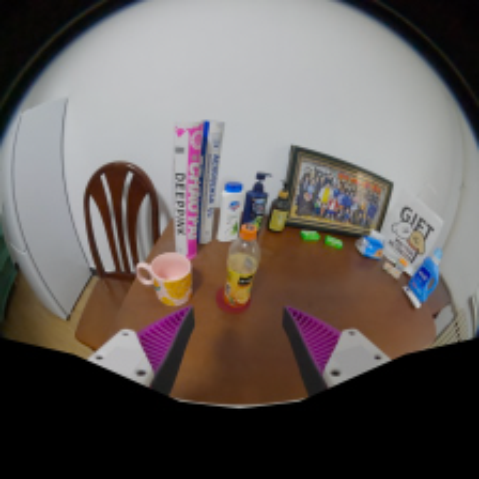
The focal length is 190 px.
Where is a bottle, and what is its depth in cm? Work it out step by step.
Position in the image: (244, 261)
Edge pixels: (227, 262), (256, 265)
Size in pixels = sqrt((256 - 227)^2 + (265 - 262)^2) = 29 px
True size ≈ 5.7 cm
Depth = focal length * true size / size in pixels = 190 * 5.7 / 29 = 37.3 cm
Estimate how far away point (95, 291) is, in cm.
75.9
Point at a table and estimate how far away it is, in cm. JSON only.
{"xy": [257, 343], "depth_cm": 36.8}
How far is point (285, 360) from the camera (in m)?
0.333
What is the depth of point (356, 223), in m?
0.834
